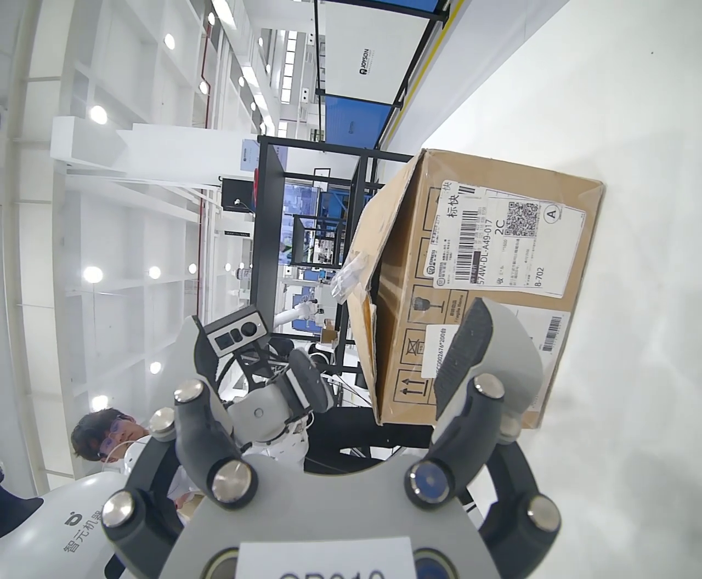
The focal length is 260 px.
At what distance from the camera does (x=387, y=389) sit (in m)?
0.236

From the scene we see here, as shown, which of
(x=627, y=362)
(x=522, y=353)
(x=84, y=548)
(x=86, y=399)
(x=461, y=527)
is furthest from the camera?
(x=86, y=399)

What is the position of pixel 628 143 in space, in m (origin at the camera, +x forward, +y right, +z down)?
(0.183, 0.216, -0.112)

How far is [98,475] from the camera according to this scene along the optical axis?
0.395 m

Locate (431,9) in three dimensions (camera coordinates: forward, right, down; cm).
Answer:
(179.9, 63.7, -207.7)

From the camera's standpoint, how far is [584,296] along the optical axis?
220mm

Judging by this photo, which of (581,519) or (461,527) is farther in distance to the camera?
(581,519)

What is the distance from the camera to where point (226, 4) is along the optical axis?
363.0 cm

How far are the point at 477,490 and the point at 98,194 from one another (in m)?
4.933

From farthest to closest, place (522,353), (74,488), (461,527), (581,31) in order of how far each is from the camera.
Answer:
1. (74,488)
2. (581,31)
3. (522,353)
4. (461,527)

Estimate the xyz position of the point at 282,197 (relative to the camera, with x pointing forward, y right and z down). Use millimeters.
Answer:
(1119, -267, -382)

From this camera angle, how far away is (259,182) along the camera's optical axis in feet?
2.881

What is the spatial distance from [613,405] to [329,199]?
11.747 ft

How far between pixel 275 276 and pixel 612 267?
3.451 ft

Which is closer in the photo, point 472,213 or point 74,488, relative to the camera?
point 472,213

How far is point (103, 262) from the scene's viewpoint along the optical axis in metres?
3.648

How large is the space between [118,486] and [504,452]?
0.559m

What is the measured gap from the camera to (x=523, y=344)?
0.078m

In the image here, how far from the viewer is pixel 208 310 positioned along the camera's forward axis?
17.014ft

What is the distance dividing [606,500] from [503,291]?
16.5 centimetres

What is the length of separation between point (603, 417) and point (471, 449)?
0.214 meters

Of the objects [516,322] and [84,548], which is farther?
[84,548]

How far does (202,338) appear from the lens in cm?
10.0
